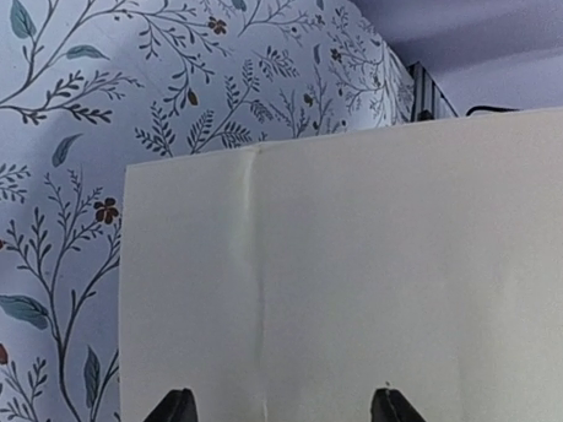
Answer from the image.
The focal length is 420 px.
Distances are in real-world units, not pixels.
how far is it point column 436, row 298 to point column 31, row 7 approximately 25 cm
Nearer to camera: point column 111, row 372, or point column 185, row 22? point column 111, row 372
From where this photo was taken, how far away is point column 31, row 7? approximately 19 cm
What's the camera depth reading for point column 438, row 104? approximately 61 cm
